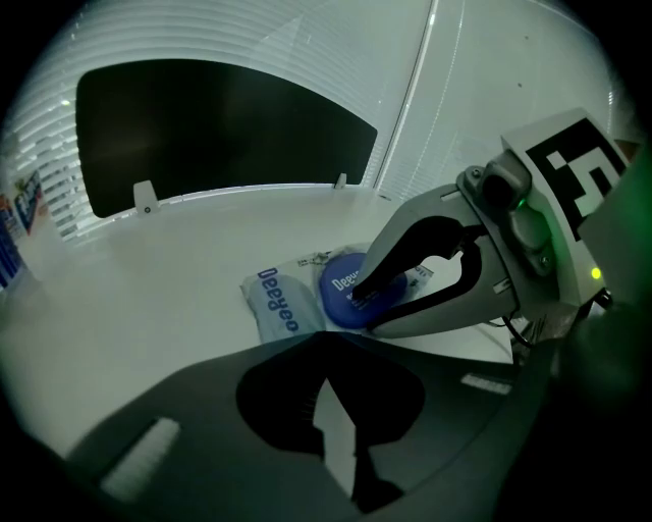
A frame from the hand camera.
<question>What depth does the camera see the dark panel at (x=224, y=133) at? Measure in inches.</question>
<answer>~7.7 inches.</answer>
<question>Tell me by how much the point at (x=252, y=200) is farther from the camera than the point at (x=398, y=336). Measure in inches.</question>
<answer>~7.3 inches.</answer>
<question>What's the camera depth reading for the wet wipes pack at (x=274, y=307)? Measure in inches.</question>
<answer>~4.4 inches.</answer>
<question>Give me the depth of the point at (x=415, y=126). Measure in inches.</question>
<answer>~21.1 inches.</answer>
